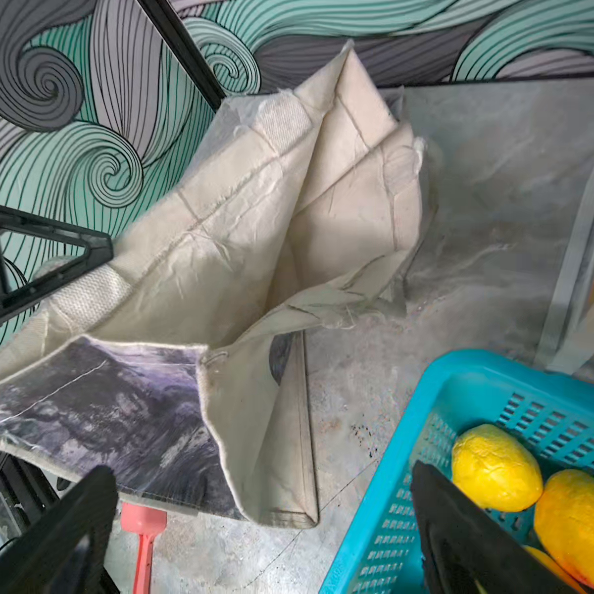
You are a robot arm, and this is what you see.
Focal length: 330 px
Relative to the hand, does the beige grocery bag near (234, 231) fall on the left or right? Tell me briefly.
Horizontally, the beige grocery bag near (234, 231) is offset from the gripper to the left.

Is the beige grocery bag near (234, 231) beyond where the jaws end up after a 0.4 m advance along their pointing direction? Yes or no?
No.

